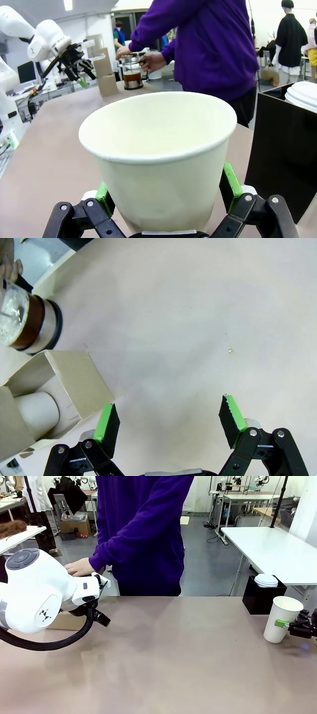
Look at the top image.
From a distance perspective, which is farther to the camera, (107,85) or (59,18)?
(59,18)

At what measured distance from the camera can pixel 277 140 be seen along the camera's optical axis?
0.570 feet

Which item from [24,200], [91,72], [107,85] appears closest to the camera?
[24,200]

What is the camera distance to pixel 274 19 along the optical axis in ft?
13.17

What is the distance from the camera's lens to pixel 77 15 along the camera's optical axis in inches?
205.46

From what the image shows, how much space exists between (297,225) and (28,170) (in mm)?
511

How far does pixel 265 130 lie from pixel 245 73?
17.28 inches

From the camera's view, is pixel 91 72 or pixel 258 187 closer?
pixel 258 187

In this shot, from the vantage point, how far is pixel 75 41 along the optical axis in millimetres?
5569

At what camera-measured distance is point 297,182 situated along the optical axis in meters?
0.15

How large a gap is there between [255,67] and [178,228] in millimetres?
650

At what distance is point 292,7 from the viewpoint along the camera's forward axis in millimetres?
1505

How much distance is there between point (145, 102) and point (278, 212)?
113mm

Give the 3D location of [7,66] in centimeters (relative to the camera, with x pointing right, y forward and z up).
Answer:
(-80.8, 68.1, 30.5)

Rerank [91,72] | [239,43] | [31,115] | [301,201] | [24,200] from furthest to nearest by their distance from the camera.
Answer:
[31,115], [91,72], [239,43], [24,200], [301,201]

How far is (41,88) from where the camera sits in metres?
2.21

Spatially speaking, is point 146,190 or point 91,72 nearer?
point 146,190

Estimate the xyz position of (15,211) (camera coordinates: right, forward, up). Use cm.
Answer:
(-25.6, 22.1, -15.7)

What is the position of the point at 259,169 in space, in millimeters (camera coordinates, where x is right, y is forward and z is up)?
(135, 210, -61)

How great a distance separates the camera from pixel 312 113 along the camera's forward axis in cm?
12.5

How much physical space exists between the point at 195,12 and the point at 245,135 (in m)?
0.42

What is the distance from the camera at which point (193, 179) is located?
0.07 metres

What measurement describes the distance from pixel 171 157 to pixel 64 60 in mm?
695
